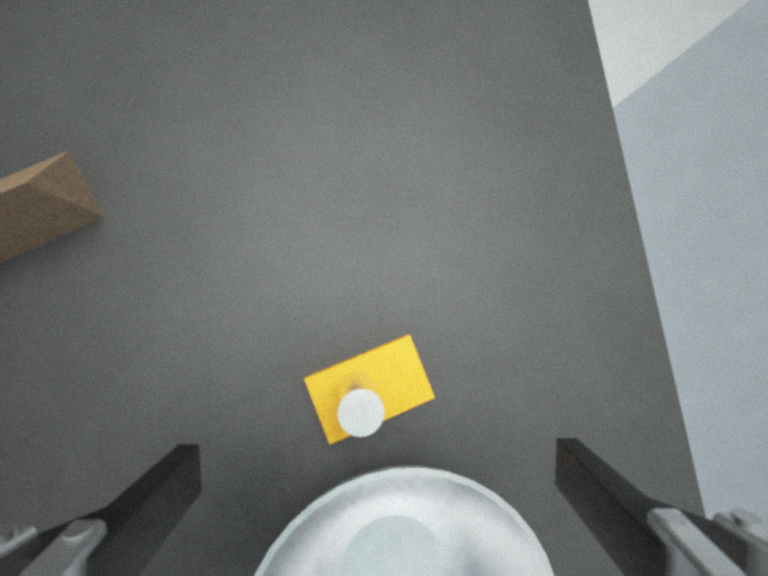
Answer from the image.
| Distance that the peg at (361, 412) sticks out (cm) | 5 |
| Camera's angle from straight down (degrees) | 8 |
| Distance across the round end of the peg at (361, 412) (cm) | 2 |
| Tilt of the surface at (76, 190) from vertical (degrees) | 0 |
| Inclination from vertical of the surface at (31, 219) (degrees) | 0 |
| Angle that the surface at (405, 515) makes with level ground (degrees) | 5 |
